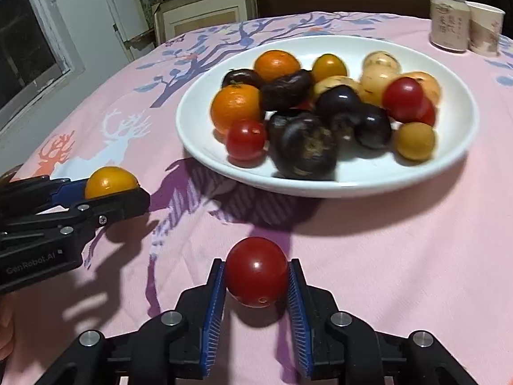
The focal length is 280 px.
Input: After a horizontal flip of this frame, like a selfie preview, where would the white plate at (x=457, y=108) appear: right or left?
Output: left
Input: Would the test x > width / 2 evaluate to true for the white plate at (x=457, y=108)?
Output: yes
